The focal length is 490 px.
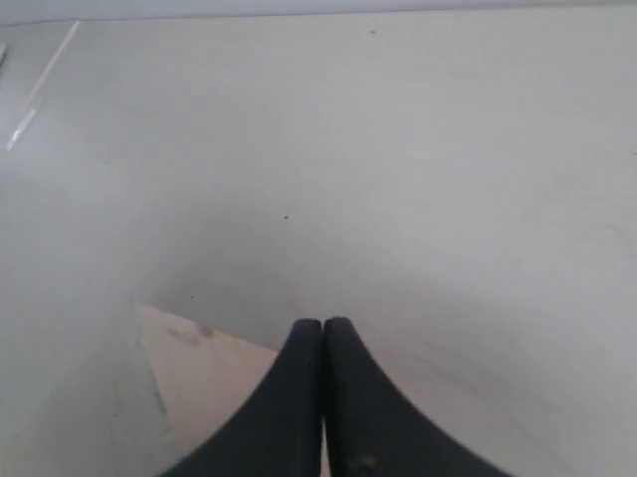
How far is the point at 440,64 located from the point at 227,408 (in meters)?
0.185

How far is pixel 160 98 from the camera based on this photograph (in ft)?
1.353

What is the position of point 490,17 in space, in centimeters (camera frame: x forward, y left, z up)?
(22.6, -7.9, 9.2)

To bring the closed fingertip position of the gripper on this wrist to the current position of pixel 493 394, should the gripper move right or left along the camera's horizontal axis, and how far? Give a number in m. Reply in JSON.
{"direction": "right", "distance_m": 0.053}

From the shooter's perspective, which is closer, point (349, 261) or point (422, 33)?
point (349, 261)

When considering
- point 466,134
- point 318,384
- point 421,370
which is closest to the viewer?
point 318,384

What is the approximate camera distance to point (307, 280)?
0.222 meters

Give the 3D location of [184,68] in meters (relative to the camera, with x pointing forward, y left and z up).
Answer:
(0.410, 0.111, 0.126)

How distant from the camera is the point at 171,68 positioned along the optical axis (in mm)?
426

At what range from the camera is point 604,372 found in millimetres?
139

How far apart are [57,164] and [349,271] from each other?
0.409 metres

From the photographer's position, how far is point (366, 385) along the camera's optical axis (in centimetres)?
8.5

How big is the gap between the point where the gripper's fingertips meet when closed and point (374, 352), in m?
0.071

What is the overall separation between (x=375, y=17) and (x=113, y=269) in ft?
0.763

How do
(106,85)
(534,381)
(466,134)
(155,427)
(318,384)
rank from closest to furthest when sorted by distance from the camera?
(318,384) < (534,381) < (466,134) < (155,427) < (106,85)

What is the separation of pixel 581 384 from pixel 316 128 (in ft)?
0.577

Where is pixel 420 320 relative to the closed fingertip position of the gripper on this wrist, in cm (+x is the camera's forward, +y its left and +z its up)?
(6.0, -3.6, -0.3)

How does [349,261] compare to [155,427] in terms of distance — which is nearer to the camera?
[349,261]

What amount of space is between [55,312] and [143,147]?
13.9 centimetres

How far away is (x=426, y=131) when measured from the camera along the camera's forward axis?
0.219 metres

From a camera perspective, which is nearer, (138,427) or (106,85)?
(138,427)

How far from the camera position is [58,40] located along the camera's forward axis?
729 mm

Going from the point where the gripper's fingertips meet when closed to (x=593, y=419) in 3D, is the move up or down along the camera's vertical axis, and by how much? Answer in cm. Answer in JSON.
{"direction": "down", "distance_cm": 2.1}

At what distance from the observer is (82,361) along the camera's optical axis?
0.308 meters

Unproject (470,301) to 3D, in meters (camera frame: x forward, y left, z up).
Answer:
(0.172, -0.053, -0.029)

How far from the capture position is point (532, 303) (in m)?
0.159

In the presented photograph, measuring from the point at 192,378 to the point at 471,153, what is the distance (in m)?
0.166
